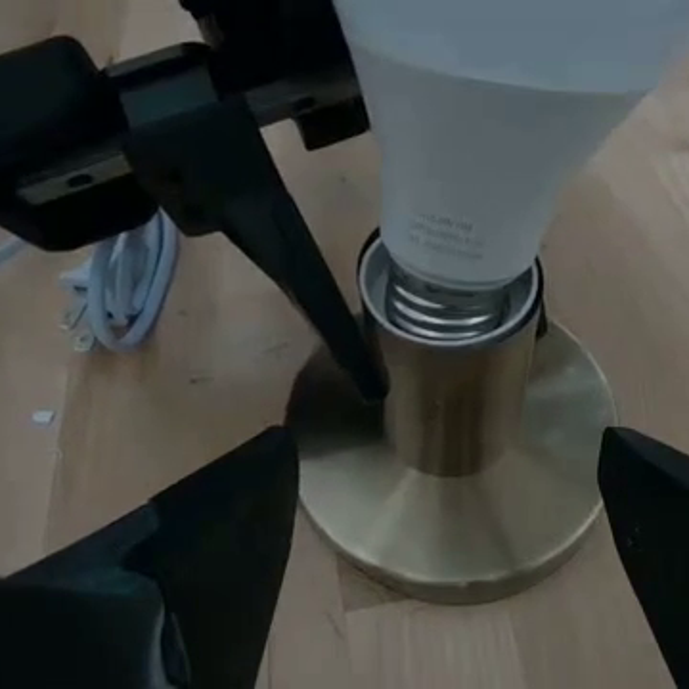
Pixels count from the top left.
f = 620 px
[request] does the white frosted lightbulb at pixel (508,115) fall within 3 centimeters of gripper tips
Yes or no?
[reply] no
